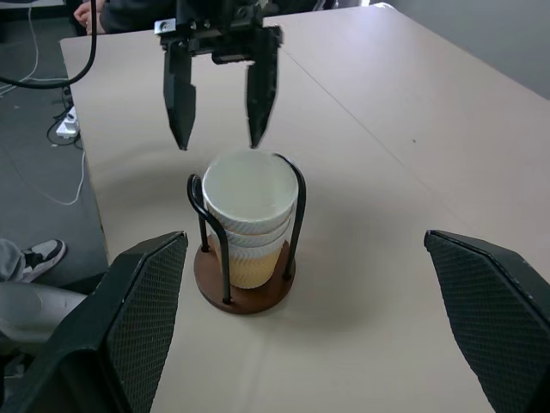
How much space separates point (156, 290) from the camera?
0.257 feet

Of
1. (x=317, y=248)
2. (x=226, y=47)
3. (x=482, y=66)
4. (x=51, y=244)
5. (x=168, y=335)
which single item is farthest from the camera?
(x=51, y=244)

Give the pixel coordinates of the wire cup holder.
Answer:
[243, 302]

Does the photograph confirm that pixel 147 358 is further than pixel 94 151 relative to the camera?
No

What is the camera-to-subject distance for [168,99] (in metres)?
0.24

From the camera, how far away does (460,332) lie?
0.09 meters

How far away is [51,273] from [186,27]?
3.901 ft

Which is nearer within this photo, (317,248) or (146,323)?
(146,323)

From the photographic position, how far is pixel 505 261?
0.242 feet

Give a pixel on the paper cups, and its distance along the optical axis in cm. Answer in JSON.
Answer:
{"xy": [248, 225], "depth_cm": 23.8}

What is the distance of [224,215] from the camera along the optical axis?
0.23 m

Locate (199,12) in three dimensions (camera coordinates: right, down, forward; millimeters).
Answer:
(-48, -129, 222)

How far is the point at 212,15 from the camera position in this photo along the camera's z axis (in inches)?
8.66

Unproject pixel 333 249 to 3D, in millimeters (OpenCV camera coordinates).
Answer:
(66, 43, 371)

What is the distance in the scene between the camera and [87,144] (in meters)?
0.45

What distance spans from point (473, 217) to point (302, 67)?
399mm

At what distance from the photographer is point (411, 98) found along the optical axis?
600 mm

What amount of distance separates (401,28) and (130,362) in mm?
948

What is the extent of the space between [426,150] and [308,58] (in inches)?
11.91
